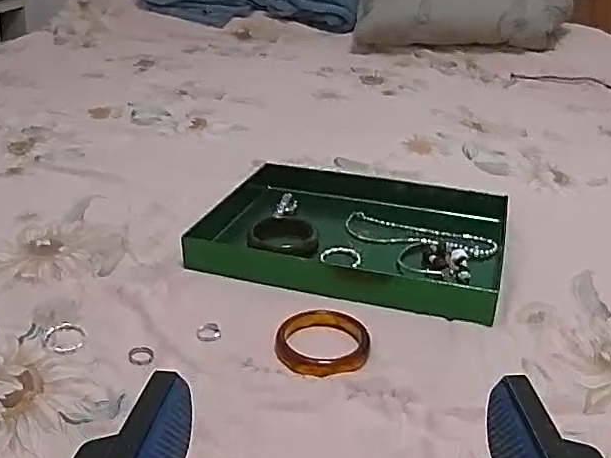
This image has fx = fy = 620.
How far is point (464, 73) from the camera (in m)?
1.41
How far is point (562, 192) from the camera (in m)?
0.81
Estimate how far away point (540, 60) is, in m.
1.46
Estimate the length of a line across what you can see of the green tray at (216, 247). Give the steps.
Real size ≈ 31.7 cm
Edge pixels: (205, 215), (503, 262)
Apparent size = √((503 - 205)² + (262 - 215)²) = 302 px
